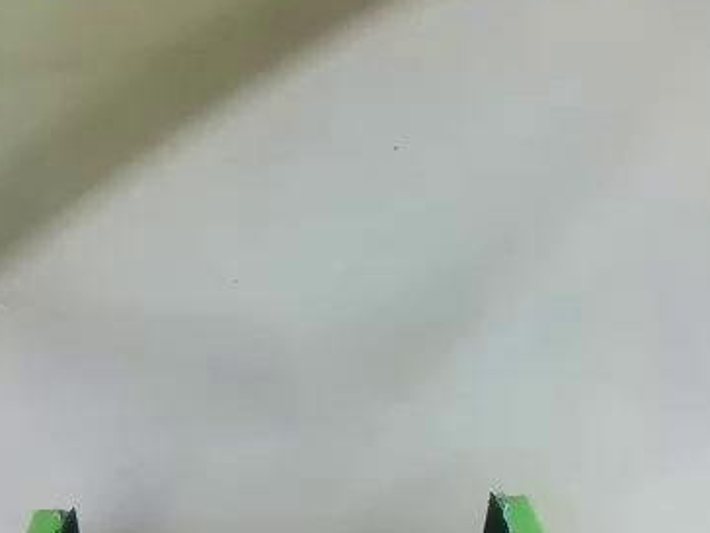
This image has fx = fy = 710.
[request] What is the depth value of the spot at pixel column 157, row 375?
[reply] Approximately 23 cm
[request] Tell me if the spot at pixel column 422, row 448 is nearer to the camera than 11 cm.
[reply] No
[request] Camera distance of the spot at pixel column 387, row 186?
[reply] Approximately 25 cm
